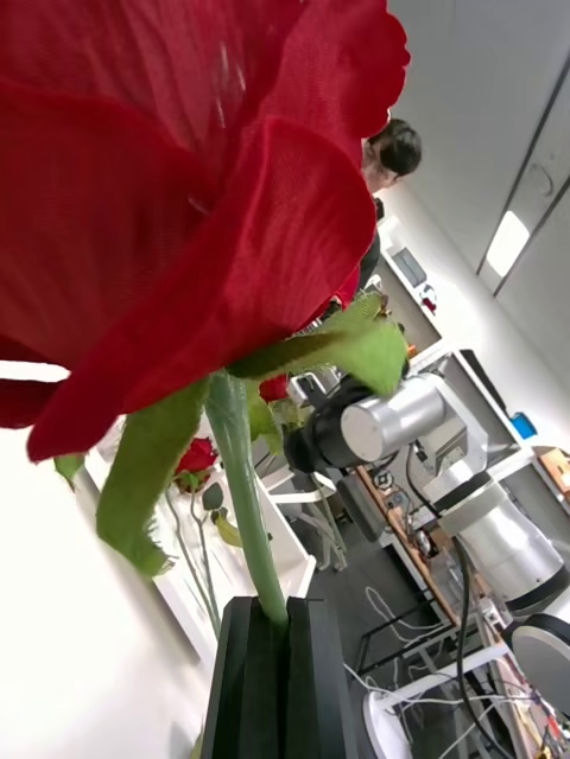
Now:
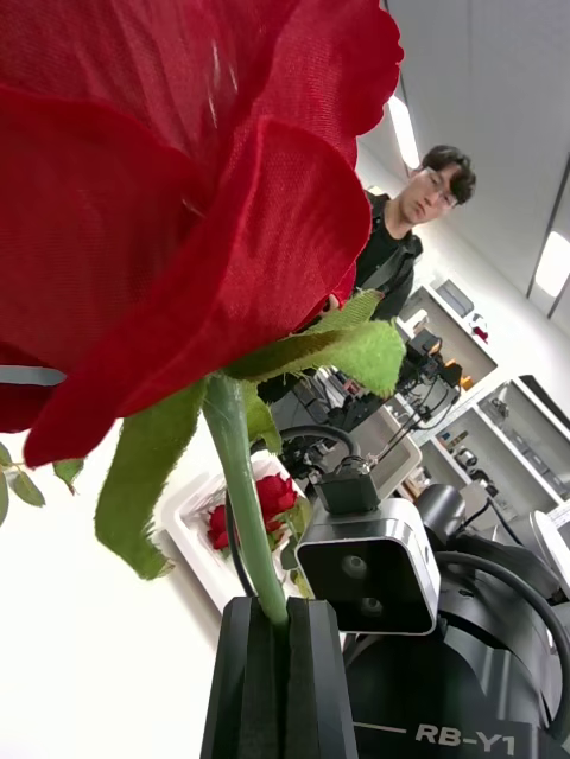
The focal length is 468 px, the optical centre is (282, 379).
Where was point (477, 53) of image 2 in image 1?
[462, 12]
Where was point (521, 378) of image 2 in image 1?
[462, 352]
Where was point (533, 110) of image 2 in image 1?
[507, 83]
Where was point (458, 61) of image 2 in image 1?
[442, 17]
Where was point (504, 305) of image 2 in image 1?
[454, 279]
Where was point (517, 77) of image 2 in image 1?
[496, 45]
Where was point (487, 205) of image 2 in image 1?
[451, 176]
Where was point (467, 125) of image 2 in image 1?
[442, 89]
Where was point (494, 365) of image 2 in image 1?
[438, 337]
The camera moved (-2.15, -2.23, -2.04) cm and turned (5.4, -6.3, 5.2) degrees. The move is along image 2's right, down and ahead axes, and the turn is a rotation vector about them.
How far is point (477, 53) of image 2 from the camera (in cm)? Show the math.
In image 1: (462, 12)
Lens distortion: too large to triangulate
Depth by eye ≈ 321.0 cm
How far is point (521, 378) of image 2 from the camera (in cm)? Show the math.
In image 1: (462, 352)
Lens distortion: small
Corrected for the turn = (462, 352) rotated by (-5.4, 6.3, -5.2) degrees = (522, 376)
Disparity in y = 376 − 378 = -2 px, too small to triangulate
Depth by eye ≈ 497.1 cm
